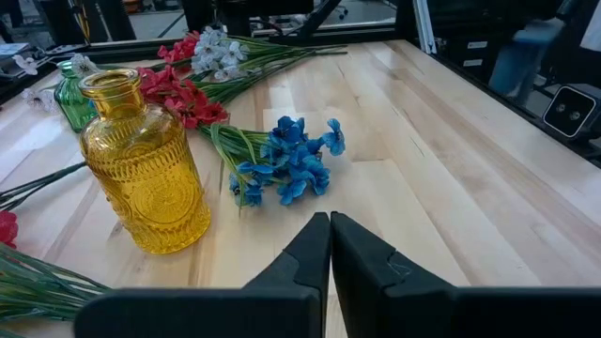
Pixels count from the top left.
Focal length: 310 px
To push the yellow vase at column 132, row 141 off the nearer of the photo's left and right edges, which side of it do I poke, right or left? Right.
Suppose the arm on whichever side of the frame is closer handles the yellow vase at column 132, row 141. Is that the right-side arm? No.
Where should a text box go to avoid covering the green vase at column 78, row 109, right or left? Right.
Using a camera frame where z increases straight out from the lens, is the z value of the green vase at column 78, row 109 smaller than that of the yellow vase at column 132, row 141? No.
